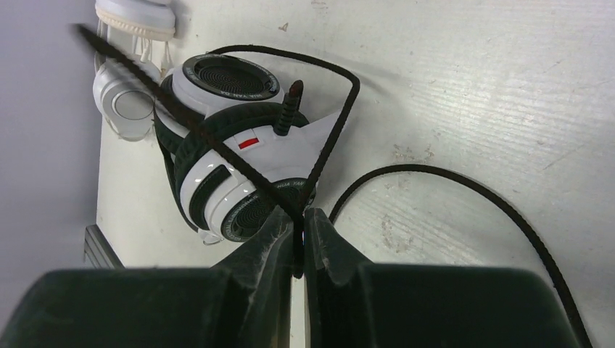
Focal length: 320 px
Can you see whether the surface at (22, 270) or the surface at (578, 117) is farther from the camera?
=> the surface at (22, 270)
please estimate depth for the surface at (39, 59)
=> around 52.3 cm
What's the z-distance of the surface at (542, 136) from the camera?
=> around 14.9 cm
